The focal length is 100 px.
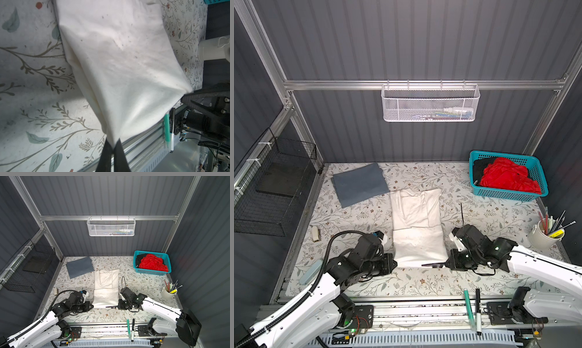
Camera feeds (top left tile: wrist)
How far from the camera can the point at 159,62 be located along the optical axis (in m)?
0.175

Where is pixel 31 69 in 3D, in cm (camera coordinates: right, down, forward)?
(-10.1, -1.9, 11.4)

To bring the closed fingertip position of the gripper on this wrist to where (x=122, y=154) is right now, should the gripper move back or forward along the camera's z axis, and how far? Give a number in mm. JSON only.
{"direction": "back", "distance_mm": 24}

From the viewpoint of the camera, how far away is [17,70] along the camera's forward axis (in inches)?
4.18

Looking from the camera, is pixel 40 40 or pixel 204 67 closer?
pixel 40 40

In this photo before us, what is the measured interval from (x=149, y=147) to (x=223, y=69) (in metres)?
0.578

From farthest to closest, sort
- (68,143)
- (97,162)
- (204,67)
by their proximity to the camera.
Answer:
(204,67) > (97,162) > (68,143)

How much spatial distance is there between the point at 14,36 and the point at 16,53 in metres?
0.017

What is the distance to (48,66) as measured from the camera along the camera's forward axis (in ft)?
0.405

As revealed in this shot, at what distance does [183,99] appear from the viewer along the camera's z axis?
0.641 feet

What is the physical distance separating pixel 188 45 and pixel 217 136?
31.6cm

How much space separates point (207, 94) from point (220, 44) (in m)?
0.390

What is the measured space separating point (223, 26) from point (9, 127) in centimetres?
85.5

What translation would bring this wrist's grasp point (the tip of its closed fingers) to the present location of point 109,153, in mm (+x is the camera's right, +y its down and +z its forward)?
(-1, -5, -23)

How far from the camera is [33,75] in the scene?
115 mm

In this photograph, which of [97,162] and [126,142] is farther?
[126,142]

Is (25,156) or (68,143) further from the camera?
(68,143)

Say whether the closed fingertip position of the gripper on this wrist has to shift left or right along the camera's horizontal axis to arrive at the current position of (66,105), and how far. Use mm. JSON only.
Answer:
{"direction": "left", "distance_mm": 68}

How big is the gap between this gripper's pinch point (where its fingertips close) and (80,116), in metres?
0.080

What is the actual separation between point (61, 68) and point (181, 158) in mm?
605

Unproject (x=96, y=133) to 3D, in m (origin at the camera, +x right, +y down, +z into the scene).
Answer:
(-0.034, 0.081, 0.175)

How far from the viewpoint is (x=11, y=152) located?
0.109 metres

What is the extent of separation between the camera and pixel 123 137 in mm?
97

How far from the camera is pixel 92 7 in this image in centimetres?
12.9

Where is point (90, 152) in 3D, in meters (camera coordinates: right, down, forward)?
(-0.045, 0.111, 0.170)

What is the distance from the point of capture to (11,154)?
109 mm

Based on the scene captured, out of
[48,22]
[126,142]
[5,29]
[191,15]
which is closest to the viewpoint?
[5,29]
